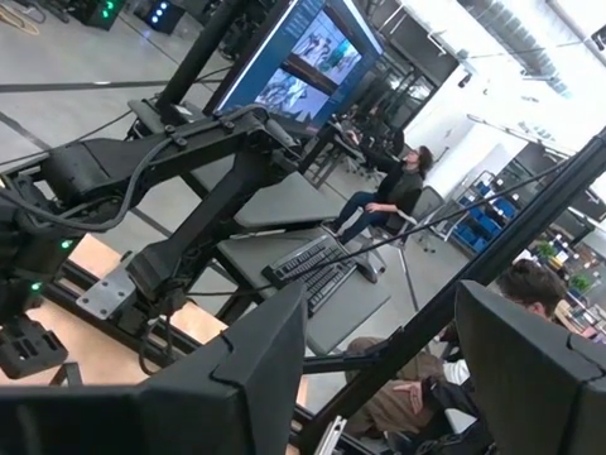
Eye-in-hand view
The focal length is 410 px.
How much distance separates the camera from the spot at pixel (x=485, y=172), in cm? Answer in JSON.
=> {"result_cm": 477}
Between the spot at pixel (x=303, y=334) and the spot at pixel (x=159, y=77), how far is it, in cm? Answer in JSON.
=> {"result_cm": 475}
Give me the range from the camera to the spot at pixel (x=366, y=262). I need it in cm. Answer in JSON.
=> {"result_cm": 140}
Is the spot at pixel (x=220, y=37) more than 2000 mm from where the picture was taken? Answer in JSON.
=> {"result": false}
